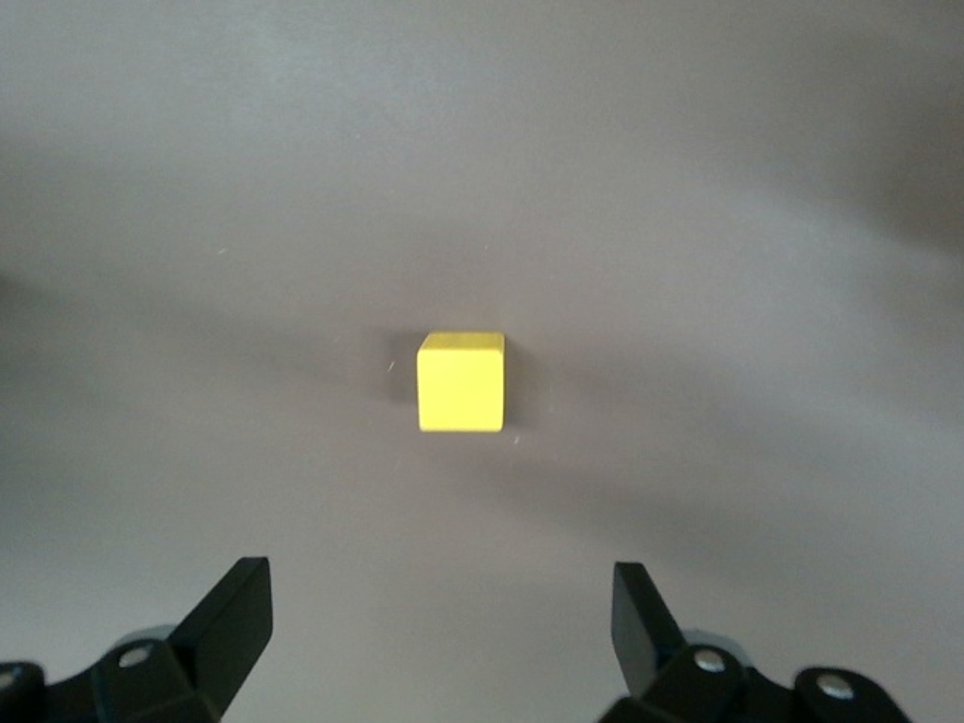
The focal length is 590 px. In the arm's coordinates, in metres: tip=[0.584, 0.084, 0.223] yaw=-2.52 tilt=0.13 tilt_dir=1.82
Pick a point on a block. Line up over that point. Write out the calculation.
Block: pixel (460, 365)
Spot straight below the gripper: (478, 395)
Error right in the image ≈ -0.010 m
Error up in the image ≈ 0.018 m
Image right, in the arm's axes = (cos(yaw), sin(yaw)) = (cos(-2.52), sin(-2.52)) = (-0.813, -0.582)
Image up, in the arm's axes = (-sin(yaw), cos(yaw)) = (0.582, -0.813)
Move = error right × image right + error up × image up = -0.010 × (-0.813, -0.582) + 0.018 × (0.582, -0.813) = (0.019, -0.009) m
Goal = tip + move = (0.584, 0.084) + (0.019, -0.009) = (0.603, 0.075) m
Distance to move = √(0.019² + (-0.009)²) = 0.021 m
Lined up to begin with (within 0.02 m)? 0.021 ≥ 0.02, so no
